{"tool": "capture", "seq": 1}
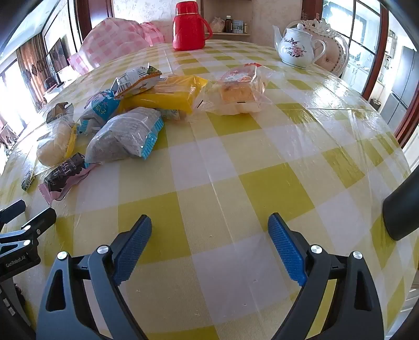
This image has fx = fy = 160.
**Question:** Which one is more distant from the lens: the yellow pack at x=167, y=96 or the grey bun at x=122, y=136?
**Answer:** yellow pack

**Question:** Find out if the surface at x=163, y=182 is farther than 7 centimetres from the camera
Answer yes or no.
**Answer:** yes

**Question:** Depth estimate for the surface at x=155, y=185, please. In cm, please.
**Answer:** 13.7

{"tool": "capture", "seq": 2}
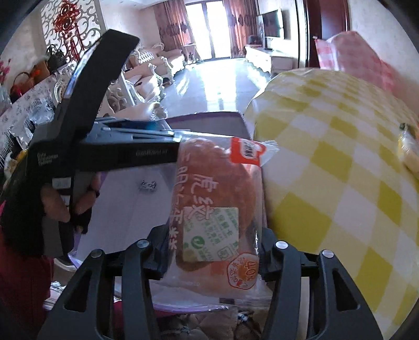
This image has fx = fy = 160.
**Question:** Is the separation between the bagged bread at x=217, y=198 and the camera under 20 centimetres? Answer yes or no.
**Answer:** yes

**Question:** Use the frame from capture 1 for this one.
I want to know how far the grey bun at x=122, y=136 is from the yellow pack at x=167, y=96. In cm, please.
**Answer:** 6.6

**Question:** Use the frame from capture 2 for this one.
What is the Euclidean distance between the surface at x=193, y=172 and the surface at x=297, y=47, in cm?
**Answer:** 323.6

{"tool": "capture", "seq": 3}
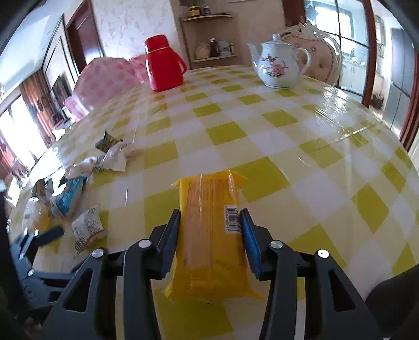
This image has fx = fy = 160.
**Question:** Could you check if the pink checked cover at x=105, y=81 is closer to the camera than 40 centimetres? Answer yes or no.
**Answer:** no

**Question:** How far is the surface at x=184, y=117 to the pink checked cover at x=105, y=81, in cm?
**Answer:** 109.2

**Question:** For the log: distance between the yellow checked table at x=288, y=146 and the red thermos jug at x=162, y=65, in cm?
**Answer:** 53.2

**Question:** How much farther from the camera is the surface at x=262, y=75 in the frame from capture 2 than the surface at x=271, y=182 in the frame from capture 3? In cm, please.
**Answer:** 257.4

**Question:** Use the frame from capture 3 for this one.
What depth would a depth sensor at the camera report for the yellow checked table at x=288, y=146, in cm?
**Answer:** 21.2

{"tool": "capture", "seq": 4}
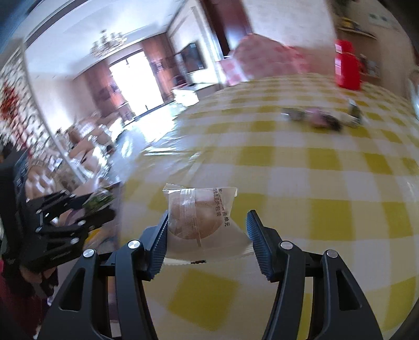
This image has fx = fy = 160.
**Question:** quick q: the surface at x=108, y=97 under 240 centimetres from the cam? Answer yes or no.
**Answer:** no

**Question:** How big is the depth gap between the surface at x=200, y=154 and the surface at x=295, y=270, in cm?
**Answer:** 25.7

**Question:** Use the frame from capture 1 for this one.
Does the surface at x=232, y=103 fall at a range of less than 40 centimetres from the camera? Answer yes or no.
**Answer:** yes

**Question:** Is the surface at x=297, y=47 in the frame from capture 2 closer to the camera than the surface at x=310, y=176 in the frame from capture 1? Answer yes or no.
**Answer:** no

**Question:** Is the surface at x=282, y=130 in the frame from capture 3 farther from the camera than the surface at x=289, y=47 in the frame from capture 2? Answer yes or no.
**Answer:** no

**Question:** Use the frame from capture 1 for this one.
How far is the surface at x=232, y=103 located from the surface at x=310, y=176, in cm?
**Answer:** 12.3

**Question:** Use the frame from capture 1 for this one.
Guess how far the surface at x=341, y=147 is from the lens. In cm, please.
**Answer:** 16.7

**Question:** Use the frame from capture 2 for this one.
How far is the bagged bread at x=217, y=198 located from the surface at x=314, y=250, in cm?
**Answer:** 10.5

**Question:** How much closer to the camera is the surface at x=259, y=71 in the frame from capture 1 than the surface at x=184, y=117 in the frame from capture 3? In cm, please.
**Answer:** 14.0

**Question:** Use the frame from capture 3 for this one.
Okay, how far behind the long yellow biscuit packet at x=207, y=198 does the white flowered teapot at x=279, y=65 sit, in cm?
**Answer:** 20.5

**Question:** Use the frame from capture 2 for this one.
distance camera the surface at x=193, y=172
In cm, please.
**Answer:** 9.4

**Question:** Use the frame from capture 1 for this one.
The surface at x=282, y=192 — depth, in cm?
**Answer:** 13.1

